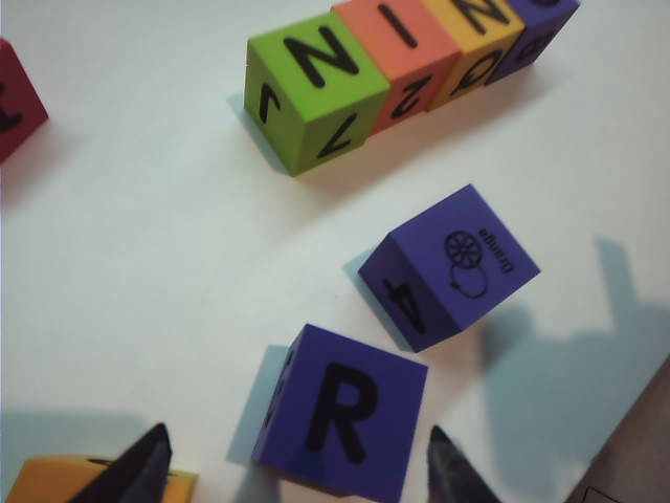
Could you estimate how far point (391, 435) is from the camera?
170 mm

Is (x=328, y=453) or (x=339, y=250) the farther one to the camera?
(x=339, y=250)

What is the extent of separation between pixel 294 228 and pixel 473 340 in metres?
0.109

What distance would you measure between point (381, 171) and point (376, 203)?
0.021 metres

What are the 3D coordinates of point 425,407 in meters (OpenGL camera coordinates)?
(0.039, -0.074, -0.228)

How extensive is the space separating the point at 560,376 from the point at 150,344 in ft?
0.670

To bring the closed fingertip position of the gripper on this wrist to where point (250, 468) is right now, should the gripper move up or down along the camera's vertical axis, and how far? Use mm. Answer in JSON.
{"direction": "down", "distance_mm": 53}

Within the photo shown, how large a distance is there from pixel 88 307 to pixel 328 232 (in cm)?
11.6

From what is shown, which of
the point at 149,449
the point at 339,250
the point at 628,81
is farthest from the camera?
the point at 628,81

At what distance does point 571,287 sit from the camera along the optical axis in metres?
0.272

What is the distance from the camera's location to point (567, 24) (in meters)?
0.356

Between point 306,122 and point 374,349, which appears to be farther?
point 306,122

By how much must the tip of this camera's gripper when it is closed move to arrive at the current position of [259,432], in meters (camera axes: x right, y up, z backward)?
(-0.028, -0.040, -0.112)

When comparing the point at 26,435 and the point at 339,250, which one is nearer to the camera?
the point at 26,435

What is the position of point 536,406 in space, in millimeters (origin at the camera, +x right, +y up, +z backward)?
(97, -77, -241)

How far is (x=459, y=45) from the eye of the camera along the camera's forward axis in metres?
0.247

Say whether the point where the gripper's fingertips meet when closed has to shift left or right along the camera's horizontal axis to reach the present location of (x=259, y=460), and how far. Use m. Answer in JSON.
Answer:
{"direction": "left", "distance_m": 0.019}

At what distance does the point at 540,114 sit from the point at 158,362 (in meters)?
0.274

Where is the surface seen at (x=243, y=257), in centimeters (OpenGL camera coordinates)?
(-4.9, -0.2, -23.4)

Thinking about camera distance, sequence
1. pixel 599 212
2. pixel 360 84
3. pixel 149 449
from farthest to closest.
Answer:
pixel 599 212, pixel 360 84, pixel 149 449

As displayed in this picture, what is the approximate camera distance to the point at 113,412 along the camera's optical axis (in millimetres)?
197

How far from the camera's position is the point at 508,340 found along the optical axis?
25.1 centimetres

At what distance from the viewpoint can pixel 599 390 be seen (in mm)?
253

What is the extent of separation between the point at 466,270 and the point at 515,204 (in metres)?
0.103

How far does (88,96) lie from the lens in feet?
0.808

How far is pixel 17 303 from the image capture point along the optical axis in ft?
0.667

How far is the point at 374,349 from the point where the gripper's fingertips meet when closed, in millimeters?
88
